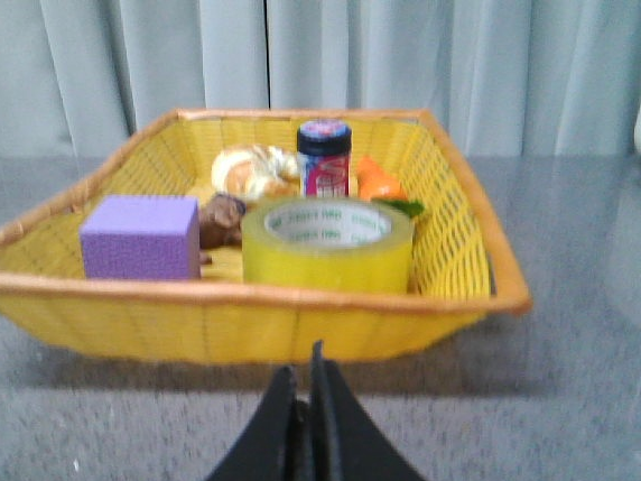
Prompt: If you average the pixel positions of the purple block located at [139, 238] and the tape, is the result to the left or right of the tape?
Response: left

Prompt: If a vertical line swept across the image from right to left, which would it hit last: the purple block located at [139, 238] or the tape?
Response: the purple block

